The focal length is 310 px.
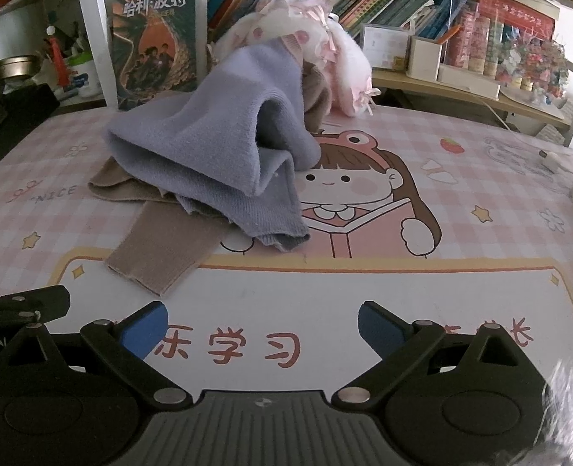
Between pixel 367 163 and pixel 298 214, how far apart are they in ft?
0.421

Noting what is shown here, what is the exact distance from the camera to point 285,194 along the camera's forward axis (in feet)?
0.919

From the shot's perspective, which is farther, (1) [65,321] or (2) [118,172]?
(2) [118,172]

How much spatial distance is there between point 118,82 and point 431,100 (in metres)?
0.562

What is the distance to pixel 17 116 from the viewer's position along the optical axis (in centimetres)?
42.2

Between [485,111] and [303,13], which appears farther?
[485,111]

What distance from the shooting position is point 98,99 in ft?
1.769

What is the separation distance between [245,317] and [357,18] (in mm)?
505

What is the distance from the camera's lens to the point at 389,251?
25.5 centimetres

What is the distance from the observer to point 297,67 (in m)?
0.340

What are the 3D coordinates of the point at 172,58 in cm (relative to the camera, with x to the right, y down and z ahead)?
(-16.7, -26.3, 39.6)

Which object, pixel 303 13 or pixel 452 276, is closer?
pixel 452 276

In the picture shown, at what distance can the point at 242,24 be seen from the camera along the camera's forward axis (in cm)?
36.7

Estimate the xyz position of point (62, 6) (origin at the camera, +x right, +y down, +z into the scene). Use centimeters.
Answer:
(-61.6, -64.8, 53.4)

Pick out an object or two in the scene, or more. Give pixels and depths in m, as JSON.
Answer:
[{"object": "table mat", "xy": [418, 286], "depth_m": 0.231}, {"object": "crumpled lavender sweater", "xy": [209, 152], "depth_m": 0.211}]

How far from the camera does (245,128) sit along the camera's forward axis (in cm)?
19.9

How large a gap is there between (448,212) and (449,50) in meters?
0.365

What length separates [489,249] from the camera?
0.256 meters
